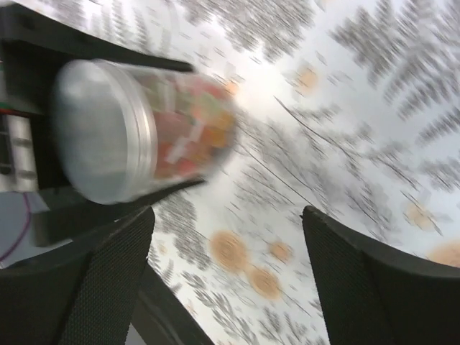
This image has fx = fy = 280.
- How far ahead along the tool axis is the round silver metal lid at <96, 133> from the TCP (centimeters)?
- Around 4.0 cm
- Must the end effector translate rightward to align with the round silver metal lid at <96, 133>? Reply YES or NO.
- NO
